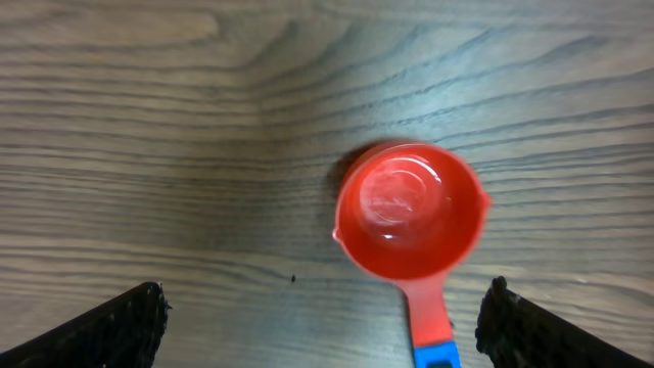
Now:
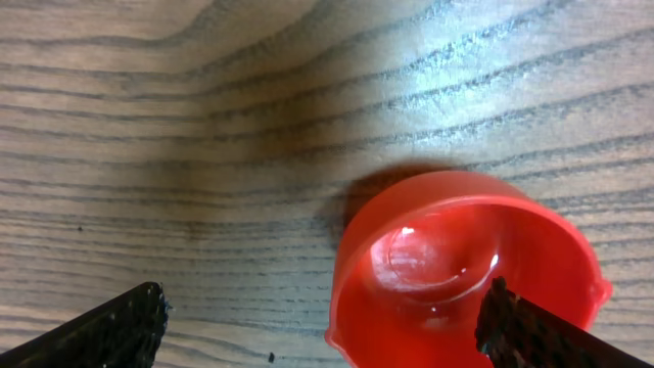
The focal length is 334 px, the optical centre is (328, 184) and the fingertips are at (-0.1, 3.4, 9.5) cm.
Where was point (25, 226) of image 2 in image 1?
[135, 185]
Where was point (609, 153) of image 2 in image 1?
[504, 134]
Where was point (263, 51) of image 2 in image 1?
[296, 74]
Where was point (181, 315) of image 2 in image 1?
[232, 248]
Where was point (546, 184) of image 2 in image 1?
[467, 154]
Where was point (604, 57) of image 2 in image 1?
[494, 77]
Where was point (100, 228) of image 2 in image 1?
[184, 186]
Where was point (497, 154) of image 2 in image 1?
[435, 135]
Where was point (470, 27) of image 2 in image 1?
[415, 60]
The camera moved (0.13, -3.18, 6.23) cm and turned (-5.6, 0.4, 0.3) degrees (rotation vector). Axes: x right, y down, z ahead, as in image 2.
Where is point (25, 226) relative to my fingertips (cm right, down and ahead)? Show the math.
In image 1: (135, 185)
Lens distortion: small
Without the rotation = (135, 185) rotated by (5.6, -0.4, -0.3) degrees = (131, 153)
Disparity in x = 131 - 25 = 106 px
Pixels from centre = 131 - 328 = -197 px
Depth = (focal length * move right - pixels from centre * move ahead) / disparity = (334 * 0.13 - (-197) * 6.23) / 106 = (43.42 - (-1227.31)) / 106 = 1270.73 / 106 = 12.0 cm
Right of the camera ≈ -11.1 cm
Down from the camera ≈ 1.5 cm
From the fingertips = (right, down, depth) - fingertips = (-11.1, 1.5, 12.0) - (-0.1, 3.4, 9.5) = (-11.0, -1.9, 2.5) cm
Between the fingers? no
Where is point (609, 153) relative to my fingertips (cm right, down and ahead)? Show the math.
In image 1: (504, 134)
Lens distortion: small
Without the rotation = (504, 134) rotated by (5.6, -0.4, -0.3) degrees = (504, 99)
Disparity in x = 504 - 609 = -105 px
Pixels from centre = 504 - 328 = 176 px
Depth = (focal length * move right - pixels from centre * move ahead) / disparity = (334 * 0.13 - 176 * 6.23) / (-105) = (43.42 - 1096.48) / (-105) = -1053.06 / (-105) = 10.0 cm
Right of the camera ≈ 8.6 cm
Down from the camera ≈ -1.0 cm
From the fingertips = (right, down, depth) - fingertips = (8.6, -1.0, 10.0) - (-0.1, 3.4, 9.5) = (8.7, -4.4, 0.5) cm
Between the fingers? no
